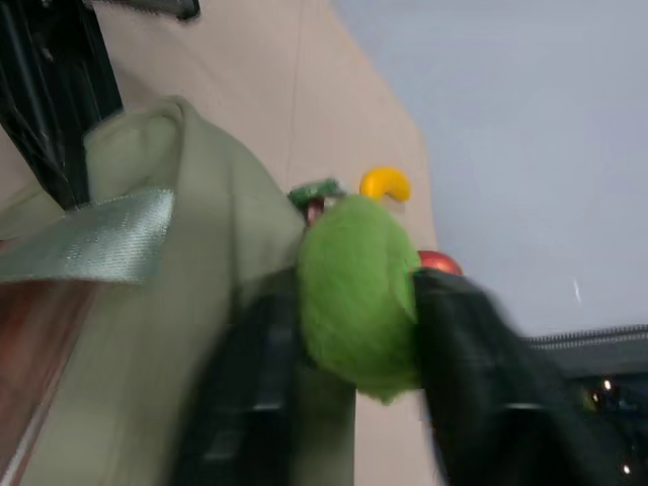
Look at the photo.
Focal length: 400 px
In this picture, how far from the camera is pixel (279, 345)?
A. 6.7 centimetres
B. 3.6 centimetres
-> A.
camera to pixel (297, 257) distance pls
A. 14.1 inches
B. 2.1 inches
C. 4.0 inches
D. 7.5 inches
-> C.
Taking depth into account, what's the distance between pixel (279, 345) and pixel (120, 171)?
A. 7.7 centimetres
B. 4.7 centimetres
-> A.
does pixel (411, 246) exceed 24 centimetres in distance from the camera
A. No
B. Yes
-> A.
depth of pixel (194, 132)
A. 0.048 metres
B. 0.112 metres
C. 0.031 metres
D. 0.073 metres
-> B.
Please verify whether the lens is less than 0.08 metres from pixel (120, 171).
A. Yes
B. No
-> B.
